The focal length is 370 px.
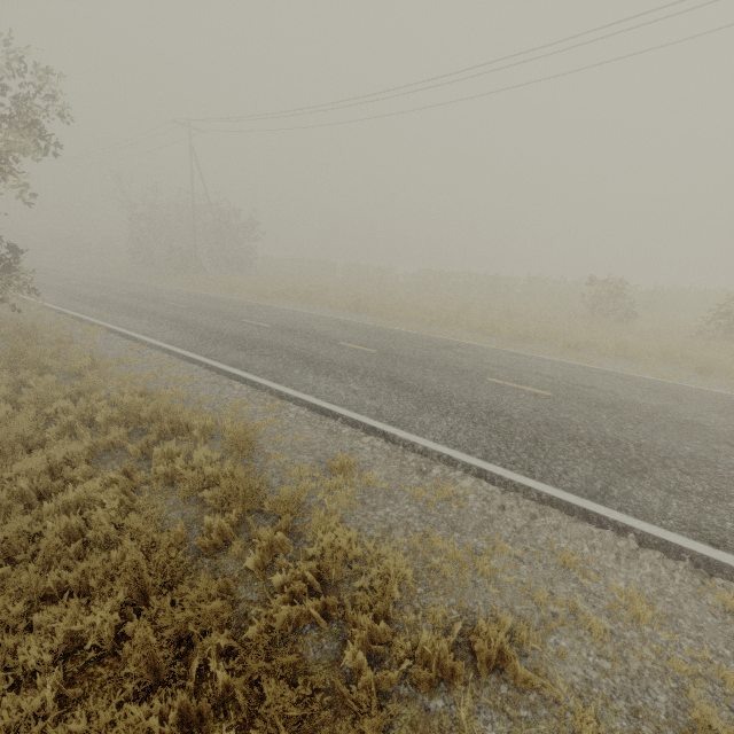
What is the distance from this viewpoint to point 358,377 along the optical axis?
926 centimetres

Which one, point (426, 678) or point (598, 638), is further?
point (598, 638)

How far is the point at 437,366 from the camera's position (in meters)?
10.2

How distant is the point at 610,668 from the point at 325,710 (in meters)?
2.55

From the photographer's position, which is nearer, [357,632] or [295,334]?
[357,632]

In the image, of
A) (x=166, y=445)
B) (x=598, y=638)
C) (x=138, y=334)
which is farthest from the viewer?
(x=138, y=334)

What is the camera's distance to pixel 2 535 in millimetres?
4246

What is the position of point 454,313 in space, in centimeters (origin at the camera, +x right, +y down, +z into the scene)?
(433, -263, 1809)

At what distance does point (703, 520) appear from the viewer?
4.85m

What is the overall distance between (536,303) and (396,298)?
8011mm

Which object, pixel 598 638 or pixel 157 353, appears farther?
pixel 157 353

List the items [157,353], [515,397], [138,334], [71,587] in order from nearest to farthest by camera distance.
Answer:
[71,587] < [515,397] < [157,353] < [138,334]

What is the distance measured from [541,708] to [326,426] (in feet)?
16.8

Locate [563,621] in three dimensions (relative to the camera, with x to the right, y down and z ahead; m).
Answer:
(1.93, 2.50, 3.61)

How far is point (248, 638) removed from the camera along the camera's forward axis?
11.3 ft

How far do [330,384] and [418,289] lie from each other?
18025 millimetres

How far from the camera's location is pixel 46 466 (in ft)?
18.6

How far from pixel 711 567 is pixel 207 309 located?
1763 centimetres

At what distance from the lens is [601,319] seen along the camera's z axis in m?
18.3

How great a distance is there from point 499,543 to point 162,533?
4.09 metres

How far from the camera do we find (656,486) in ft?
17.9

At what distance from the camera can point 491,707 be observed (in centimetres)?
299
